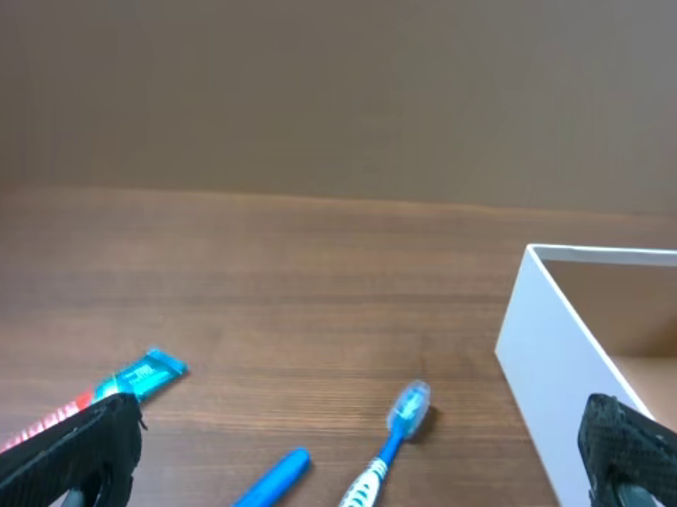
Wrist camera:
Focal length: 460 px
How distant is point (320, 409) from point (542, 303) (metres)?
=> 0.162 m
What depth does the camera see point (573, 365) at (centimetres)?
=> 24.3 cm
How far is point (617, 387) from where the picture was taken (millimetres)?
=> 205 mm
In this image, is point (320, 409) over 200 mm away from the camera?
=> yep
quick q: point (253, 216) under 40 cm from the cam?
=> nope
